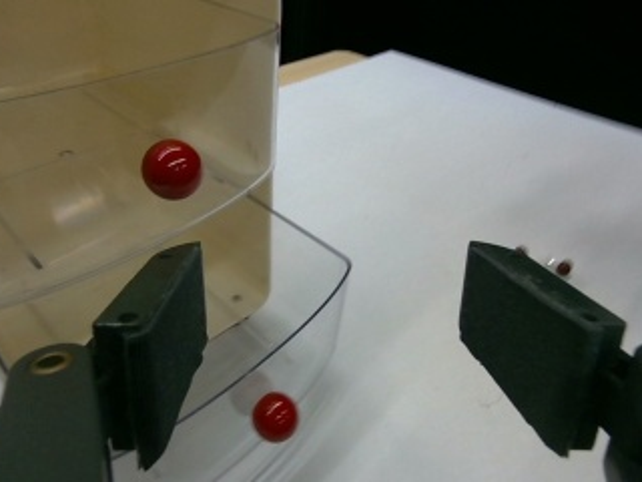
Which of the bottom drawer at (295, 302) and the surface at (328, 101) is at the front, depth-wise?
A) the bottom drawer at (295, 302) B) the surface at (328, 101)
A)
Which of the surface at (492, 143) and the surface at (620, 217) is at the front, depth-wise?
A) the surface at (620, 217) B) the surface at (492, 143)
A)
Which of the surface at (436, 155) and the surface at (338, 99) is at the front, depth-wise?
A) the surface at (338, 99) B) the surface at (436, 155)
B)
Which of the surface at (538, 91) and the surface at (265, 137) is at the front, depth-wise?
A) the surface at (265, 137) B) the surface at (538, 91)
A)
